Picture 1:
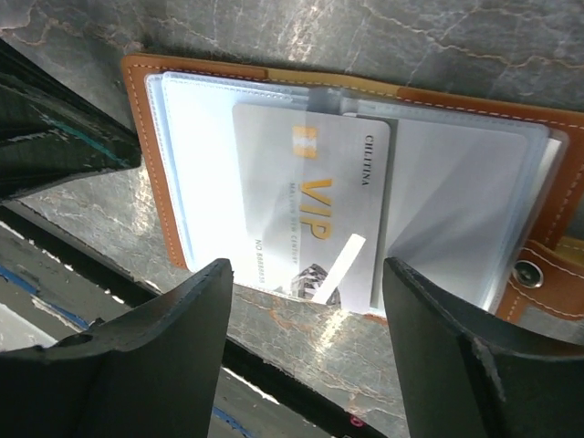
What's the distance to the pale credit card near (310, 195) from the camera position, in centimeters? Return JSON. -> {"value_cm": 14.4}
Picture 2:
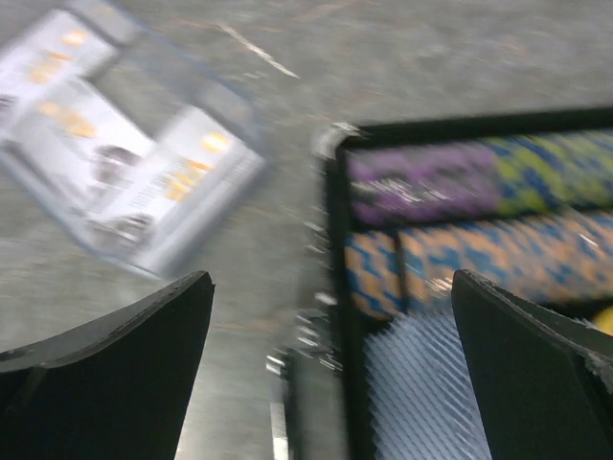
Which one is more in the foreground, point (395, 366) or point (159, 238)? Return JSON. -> {"value": "point (395, 366)"}
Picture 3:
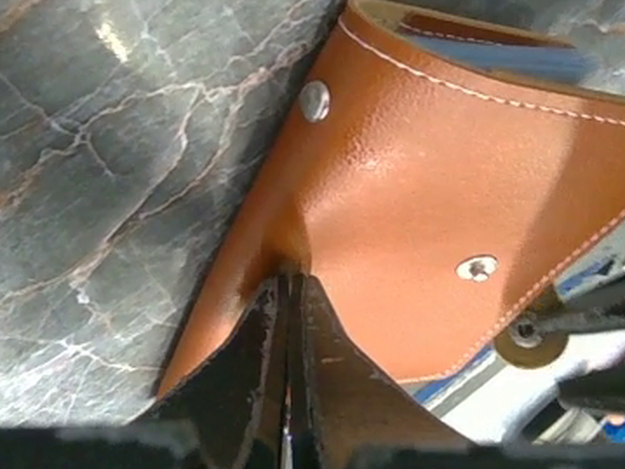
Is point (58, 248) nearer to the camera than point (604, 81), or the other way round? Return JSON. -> {"value": "point (58, 248)"}
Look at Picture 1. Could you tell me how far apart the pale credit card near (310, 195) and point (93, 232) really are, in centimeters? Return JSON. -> {"value_cm": 16.0}
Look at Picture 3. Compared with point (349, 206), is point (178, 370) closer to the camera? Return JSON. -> {"value": false}
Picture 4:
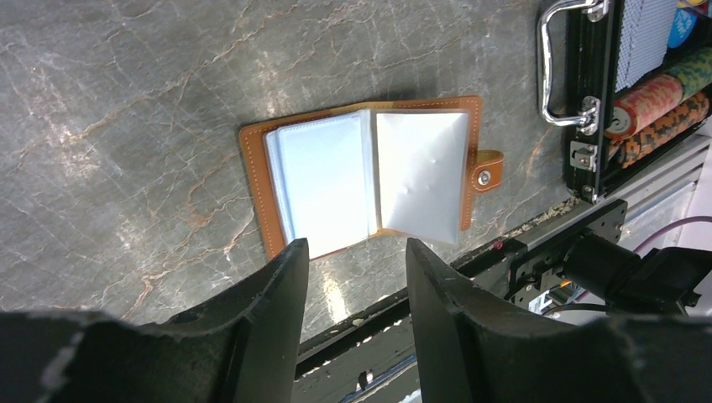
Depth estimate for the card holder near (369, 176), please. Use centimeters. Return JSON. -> {"value_cm": 26.0}
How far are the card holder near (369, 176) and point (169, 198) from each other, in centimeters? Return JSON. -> {"value_cm": 12.8}
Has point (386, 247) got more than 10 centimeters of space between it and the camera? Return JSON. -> {"value": true}
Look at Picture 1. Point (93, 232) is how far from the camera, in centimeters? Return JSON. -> {"value_cm": 24.2}
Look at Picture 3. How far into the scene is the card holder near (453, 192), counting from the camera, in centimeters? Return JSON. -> {"value_cm": 13.5}
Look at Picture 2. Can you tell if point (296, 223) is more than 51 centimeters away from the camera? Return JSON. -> {"value": false}
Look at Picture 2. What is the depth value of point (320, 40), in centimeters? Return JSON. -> {"value_cm": 27.4}
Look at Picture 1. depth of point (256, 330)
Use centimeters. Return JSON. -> {"value_cm": 22.3}
